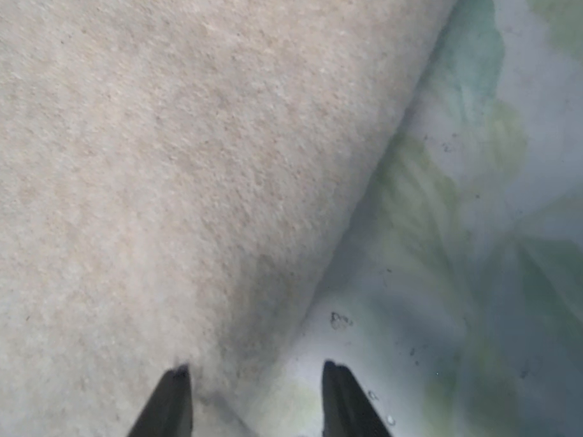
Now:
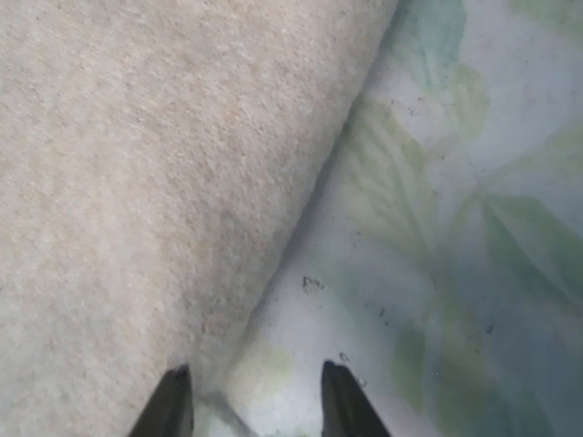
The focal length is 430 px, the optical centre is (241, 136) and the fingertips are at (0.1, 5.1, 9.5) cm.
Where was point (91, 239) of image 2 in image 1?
[120, 273]
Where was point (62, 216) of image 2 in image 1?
[90, 248]
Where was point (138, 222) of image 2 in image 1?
[172, 265]
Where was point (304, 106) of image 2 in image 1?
[342, 149]
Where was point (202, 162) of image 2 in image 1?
[238, 206]
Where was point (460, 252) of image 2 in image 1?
[494, 295]
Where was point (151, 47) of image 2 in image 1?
[181, 79]
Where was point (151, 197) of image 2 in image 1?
[186, 241]
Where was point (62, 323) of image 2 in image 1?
[92, 360]
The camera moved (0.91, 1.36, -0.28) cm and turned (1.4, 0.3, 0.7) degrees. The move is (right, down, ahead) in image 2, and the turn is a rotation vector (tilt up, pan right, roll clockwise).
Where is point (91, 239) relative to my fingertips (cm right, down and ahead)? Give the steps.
Same point in image 1: (120, 273)
Lens distortion: small
With the camera's turn undone = (120, 273) rotated by (-1.4, -0.3, -0.7) degrees = (118, 286)
Shift in y = 286 - 239 = 47 px
Pixels from centre = 286 - 136 = 150 px
Depth = (focal length * move down - pixels from centre * move ahead) / shift = (430 * 1.36 - 150 * (-0.28)) / 47 = (584.8 - (-42)) / 47 = 626.8 / 47 = 13.3 cm
Right of the camera ≈ -4.7 cm
Down from the camera ≈ 3.0 cm
Offset = (right, down, depth) - fingertips = (-4.7, 3.0, 13.3) - (0.1, 5.1, 9.5) = (-4.8, -2.1, 3.8) cm
If I closed now, would that point be between the fingertips? no
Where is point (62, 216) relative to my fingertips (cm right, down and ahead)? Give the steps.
Same point in image 1: (90, 248)
Lens distortion: small
With the camera's turn undone = (90, 248) rotated by (-1.4, -0.3, -0.7) degrees = (88, 261)
Shift in y = 261 - 216 = 45 px
Pixels from centre = 261 - 136 = 125 px
Depth = (focal length * move down - pixels from centre * move ahead) / shift = (430 * 1.36 - 125 * (-0.28)) / 45 = (584.8 - (-35)) / 45 = 619.8 / 45 = 13.8 cm
Right of the camera ≈ -5.8 cm
Down from the camera ≈ 2.4 cm
Offset = (right, down, depth) - fingertips = (-5.8, 2.4, 13.8) - (0.1, 5.1, 9.5) = (-5.9, -2.7, 4.3) cm
If I closed now, would that point be between the fingertips? no
